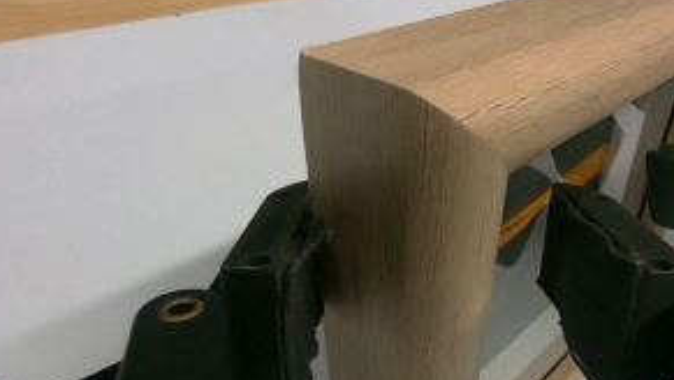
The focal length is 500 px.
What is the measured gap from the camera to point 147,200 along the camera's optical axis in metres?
0.197

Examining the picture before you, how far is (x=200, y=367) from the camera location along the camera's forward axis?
60mm

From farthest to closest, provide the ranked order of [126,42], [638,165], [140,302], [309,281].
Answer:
[126,42] → [140,302] → [638,165] → [309,281]

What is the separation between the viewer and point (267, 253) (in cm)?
7.6

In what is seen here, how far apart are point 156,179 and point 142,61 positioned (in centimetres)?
8.0

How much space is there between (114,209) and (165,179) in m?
0.022

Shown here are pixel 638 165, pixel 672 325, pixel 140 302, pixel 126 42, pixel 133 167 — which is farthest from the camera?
pixel 126 42

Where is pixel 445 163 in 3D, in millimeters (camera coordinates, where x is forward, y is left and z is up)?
(64, -14, 3)

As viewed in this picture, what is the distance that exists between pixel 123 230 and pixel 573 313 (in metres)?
0.157

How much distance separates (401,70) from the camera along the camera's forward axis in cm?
7.1

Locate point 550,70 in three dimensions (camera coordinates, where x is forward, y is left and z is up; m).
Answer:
(0.076, -0.033, 0.019)

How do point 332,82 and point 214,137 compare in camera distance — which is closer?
point 332,82

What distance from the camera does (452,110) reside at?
6.3cm

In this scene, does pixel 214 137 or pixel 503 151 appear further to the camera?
pixel 214 137

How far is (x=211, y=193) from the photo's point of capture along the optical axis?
0.204 m

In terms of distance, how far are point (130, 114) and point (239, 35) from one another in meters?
0.085

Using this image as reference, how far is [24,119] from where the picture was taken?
21.7cm

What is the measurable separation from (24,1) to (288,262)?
0.309 m

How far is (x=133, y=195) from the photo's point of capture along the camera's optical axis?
19.8cm

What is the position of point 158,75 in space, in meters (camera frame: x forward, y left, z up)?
(0.249, 0.083, 0.054)

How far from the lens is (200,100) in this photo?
0.242 m

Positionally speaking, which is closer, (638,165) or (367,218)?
(367,218)
